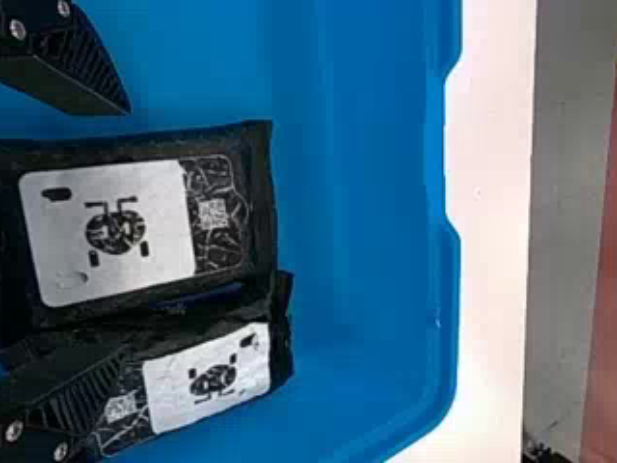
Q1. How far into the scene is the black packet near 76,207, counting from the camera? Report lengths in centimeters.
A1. Roughly 17.4 centimeters.

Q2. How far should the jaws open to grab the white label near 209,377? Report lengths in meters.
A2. I'd say 0.065 meters.

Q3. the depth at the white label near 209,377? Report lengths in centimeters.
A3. I'd say 21.0 centimeters.

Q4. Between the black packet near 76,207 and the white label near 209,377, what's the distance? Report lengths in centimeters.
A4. Around 10.4 centimeters.

